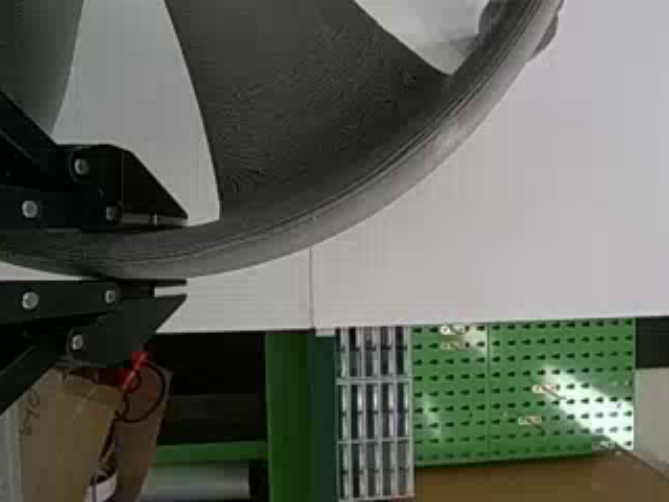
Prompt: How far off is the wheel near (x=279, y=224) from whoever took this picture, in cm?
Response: 12.6 centimetres

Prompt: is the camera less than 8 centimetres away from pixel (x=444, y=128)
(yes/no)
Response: no

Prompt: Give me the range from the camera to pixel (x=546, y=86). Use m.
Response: 0.475 metres

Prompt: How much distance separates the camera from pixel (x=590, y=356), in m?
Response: 1.336 metres

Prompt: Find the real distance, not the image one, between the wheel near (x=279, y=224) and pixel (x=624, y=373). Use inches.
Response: 62.1 inches

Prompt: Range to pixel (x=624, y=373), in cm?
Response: 134.1 centimetres

